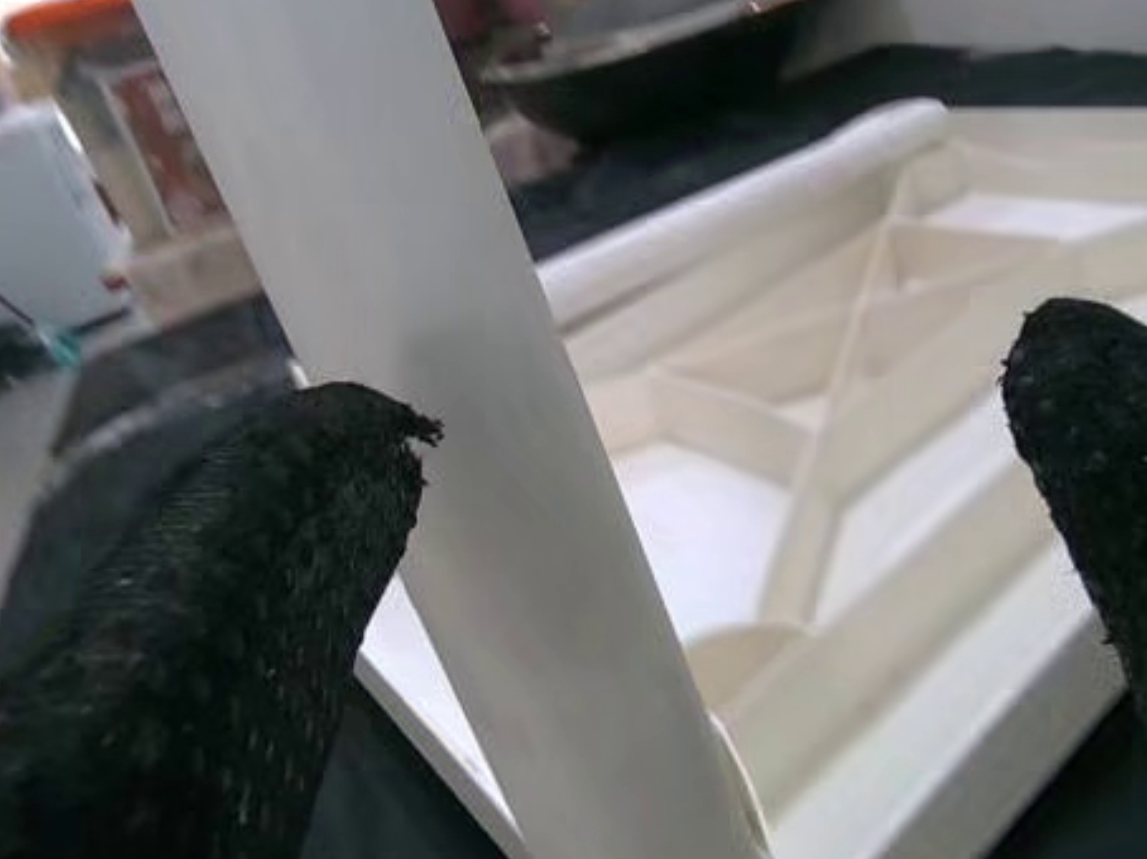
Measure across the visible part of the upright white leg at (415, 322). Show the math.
Real size ≈ 3.0 cm
Opposite edges: (317, 368), (533, 269)
Apparent size = √((533 - 317)² + (368 - 269)²) = 238 px
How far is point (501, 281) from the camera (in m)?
0.119
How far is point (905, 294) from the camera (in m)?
0.437
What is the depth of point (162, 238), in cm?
107.2
